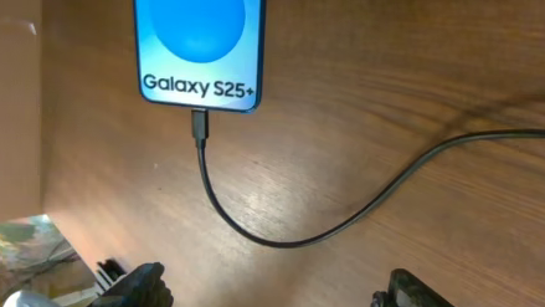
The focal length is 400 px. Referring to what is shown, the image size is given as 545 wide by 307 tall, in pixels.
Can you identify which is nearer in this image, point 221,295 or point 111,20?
point 221,295

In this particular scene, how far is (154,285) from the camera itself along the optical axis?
0.088 metres

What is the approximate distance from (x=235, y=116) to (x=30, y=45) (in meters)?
0.609

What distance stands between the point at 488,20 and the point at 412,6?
0.159ft

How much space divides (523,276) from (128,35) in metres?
0.506

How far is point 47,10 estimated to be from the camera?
75.7cm

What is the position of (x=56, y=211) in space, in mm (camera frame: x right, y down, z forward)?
(-432, 116, 812)

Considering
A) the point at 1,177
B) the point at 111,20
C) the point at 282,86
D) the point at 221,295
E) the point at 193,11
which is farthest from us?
the point at 1,177

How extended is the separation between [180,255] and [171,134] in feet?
0.471

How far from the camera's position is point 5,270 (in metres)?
2.174

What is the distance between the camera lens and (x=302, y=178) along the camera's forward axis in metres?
0.336

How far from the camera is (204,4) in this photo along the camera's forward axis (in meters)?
0.216

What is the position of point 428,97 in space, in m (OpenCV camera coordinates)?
(0.099, -0.036, 0.253)

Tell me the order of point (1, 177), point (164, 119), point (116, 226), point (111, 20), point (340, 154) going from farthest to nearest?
point (1, 177)
point (116, 226)
point (111, 20)
point (164, 119)
point (340, 154)

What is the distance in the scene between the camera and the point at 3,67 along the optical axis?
29.79 inches

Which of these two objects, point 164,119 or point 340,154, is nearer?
point 340,154

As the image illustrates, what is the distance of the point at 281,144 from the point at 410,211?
0.126 meters

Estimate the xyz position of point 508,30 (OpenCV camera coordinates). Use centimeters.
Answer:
(13.1, -6.8, 21.8)

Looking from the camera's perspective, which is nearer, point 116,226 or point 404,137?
point 404,137

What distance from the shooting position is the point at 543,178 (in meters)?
0.213

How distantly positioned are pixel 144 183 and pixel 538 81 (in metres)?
0.454

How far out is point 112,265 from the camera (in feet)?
2.053

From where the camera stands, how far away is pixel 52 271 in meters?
2.236
